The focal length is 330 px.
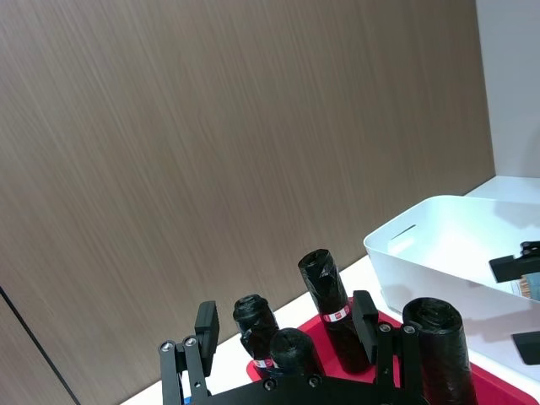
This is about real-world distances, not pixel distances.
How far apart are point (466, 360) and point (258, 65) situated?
1.553ft

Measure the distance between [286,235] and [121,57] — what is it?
1.246 feet

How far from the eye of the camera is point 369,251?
48.6 centimetres

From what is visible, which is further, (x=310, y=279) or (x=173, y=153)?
(x=173, y=153)

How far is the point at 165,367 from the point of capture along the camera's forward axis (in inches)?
5.45

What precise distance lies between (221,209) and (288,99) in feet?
0.715

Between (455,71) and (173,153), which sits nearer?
(173,153)

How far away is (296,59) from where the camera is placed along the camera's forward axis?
1.838ft

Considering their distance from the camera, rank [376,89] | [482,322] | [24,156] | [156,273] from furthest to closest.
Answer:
[376,89] → [156,273] → [24,156] → [482,322]

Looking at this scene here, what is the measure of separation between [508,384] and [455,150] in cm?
58.2

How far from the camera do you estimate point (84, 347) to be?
1.546ft

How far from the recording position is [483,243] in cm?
53.6

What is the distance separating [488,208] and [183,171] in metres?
0.474

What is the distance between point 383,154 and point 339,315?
383mm

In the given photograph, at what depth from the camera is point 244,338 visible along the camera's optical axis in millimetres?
349

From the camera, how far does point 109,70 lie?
451mm

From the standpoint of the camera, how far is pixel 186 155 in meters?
0.507

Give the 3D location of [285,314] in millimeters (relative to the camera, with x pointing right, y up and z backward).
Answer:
(26, -211, -607)

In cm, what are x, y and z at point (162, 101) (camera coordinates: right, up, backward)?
(-15.9, 14.2, -48.4)

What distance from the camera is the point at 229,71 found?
1.698 feet

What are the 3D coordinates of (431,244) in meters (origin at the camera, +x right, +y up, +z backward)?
(0.283, -0.080, -0.583)

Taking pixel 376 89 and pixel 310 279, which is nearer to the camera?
pixel 310 279

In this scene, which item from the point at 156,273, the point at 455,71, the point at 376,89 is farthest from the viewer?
the point at 455,71
